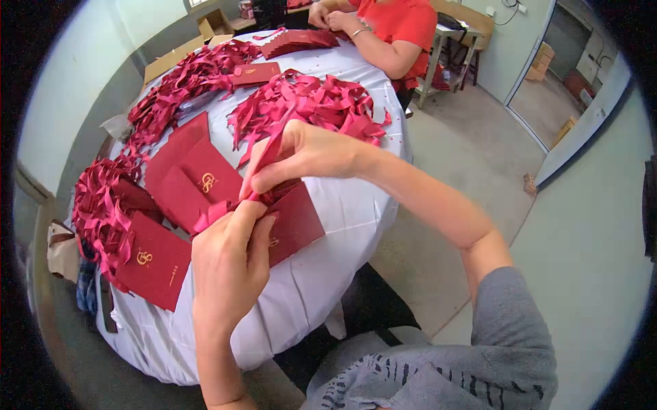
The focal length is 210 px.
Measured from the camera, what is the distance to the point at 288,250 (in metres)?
0.298

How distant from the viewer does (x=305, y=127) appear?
0.183 metres

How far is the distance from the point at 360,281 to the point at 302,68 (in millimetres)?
637

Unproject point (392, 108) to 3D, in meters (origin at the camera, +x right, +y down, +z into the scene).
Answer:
(0.125, -0.227, 0.433)

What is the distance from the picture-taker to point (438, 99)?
2.254 meters

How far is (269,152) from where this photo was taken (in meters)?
0.161

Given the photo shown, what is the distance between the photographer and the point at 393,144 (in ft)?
1.271

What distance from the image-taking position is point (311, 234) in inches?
11.86

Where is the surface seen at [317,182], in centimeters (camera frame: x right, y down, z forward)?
(-3.4, -4.3, 35.5)

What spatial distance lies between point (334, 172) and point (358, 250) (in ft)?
0.512

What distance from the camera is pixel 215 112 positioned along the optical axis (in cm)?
47.6

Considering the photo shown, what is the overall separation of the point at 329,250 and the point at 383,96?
382 millimetres

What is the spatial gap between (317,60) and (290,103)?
31.2cm

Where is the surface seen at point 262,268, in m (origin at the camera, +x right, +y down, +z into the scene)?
(-0.064, 0.052, 0.169)

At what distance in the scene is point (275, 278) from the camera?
0.948ft

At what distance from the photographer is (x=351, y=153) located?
0.621 feet
